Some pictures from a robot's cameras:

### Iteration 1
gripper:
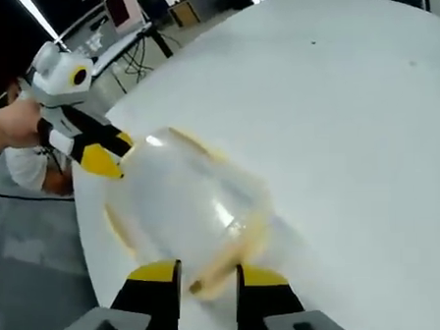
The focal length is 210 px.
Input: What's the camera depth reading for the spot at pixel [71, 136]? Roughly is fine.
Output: 18 cm
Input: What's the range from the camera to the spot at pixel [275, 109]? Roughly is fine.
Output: 28 cm
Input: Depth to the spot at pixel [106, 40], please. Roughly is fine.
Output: 386 cm

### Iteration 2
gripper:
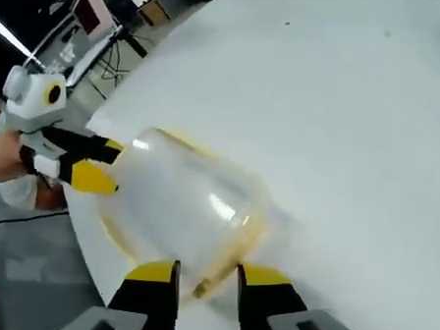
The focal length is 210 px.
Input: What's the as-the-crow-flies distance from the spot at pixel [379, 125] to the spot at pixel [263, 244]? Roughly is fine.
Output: 18 cm
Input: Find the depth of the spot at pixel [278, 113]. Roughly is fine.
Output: 24 cm
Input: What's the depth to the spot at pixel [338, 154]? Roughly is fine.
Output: 19 cm

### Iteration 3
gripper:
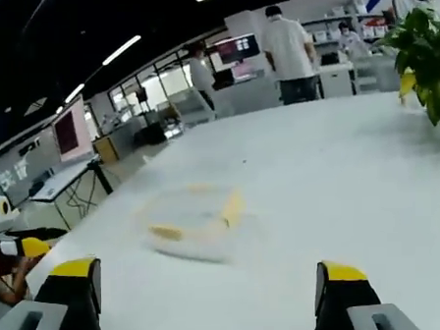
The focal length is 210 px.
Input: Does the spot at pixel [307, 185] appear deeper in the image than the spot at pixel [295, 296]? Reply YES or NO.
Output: YES
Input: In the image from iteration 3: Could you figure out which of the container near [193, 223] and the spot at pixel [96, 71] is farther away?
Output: The spot at pixel [96, 71]
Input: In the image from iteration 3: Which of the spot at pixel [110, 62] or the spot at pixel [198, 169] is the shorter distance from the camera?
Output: The spot at pixel [198, 169]
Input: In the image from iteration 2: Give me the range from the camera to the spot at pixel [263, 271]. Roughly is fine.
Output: 10 cm
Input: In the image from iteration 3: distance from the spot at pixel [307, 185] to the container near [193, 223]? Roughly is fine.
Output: 24 cm
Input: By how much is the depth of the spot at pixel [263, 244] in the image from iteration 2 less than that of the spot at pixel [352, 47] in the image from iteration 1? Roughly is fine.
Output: 12 cm
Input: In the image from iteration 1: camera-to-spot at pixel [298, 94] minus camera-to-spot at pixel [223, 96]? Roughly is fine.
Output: -8 cm
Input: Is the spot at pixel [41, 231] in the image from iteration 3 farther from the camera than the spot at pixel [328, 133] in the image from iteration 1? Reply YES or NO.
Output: YES
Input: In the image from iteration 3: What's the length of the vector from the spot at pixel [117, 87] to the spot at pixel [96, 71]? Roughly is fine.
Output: 93 cm
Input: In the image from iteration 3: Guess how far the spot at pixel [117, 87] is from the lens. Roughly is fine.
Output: 522 cm
